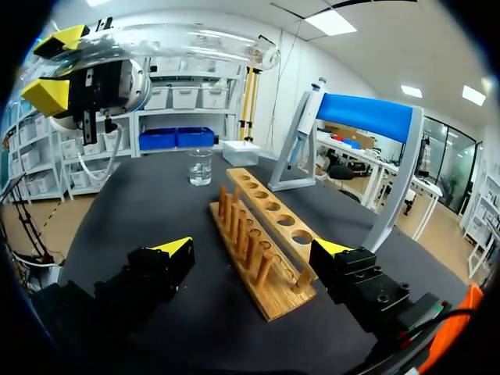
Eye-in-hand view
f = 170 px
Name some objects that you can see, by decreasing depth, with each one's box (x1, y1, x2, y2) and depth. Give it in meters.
- white table: [317, 132, 382, 208], 1.998 m
- blue storage bin: [177, 127, 215, 148], 1.593 m
- white storage bin: [202, 84, 228, 109], 1.552 m
- blue storage bin: [139, 128, 177, 151], 1.455 m
- black office chair: [328, 164, 360, 202], 1.424 m
- white storage bin: [172, 87, 198, 109], 1.396 m
- white storage bin: [145, 88, 169, 110], 1.312 m
- white storage bin: [223, 141, 260, 166], 0.564 m
- wooden test tube rack: [210, 186, 316, 321], 0.176 m

